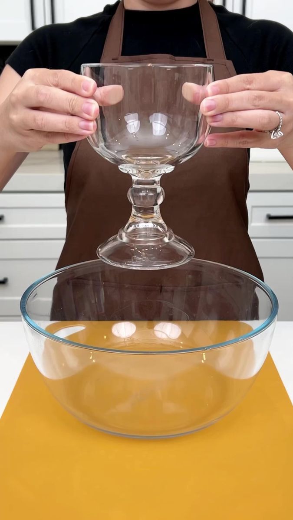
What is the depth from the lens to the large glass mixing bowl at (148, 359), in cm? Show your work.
Edges: (20, 316), (277, 316)
True size parallel to the image plane ~ 27.0 cm
Apparent size = 277 - 20 = 257 px
Focal length ~ 540 px
Distance from the camera = focal length * true size / apparent size = 540 * 27.0 / 257 = 56.7 cm
